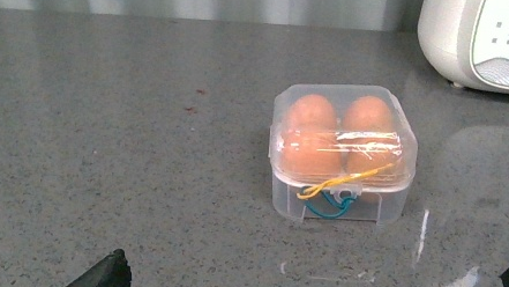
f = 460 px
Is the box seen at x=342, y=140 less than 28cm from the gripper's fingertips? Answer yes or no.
yes
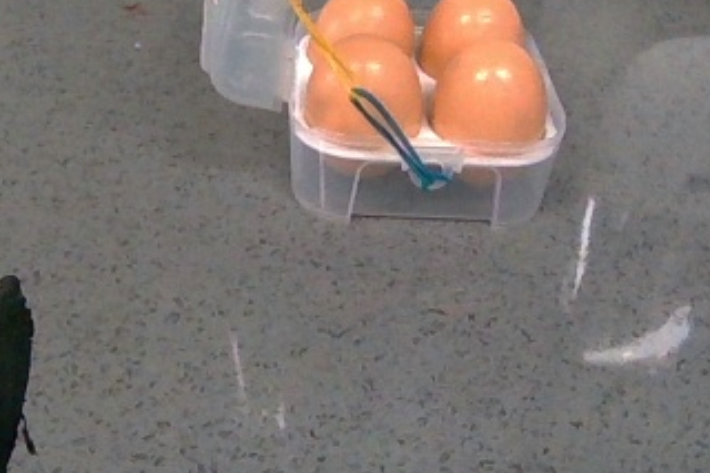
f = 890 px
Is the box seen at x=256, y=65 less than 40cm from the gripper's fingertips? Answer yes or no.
yes
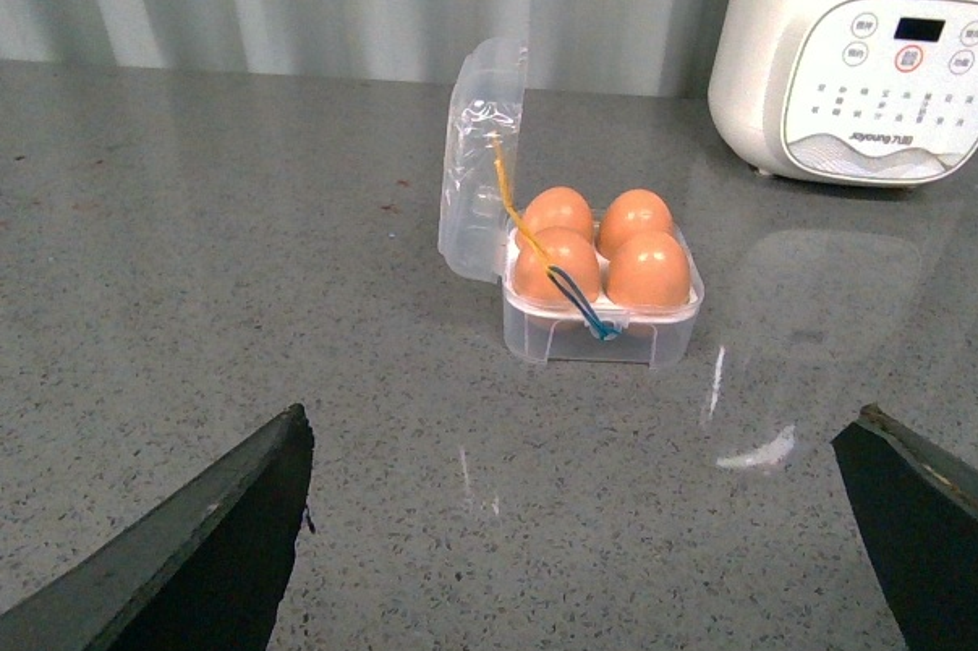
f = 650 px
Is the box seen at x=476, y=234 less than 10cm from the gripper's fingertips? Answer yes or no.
no
